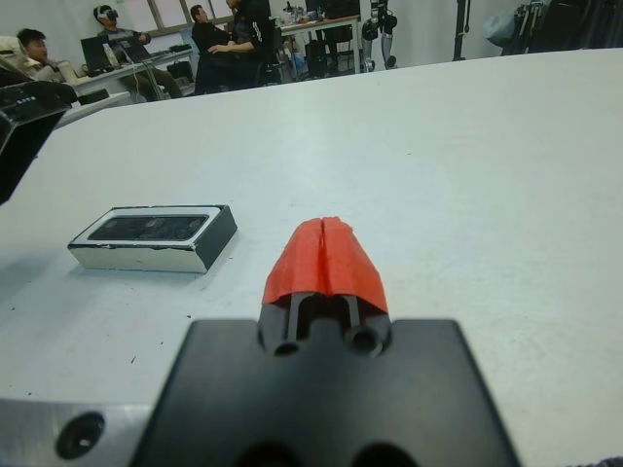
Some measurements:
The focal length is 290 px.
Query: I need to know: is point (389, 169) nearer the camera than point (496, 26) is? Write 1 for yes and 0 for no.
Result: 1
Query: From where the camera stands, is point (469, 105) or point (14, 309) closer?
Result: Point (14, 309)
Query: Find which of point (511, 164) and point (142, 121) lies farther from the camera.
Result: Point (142, 121)
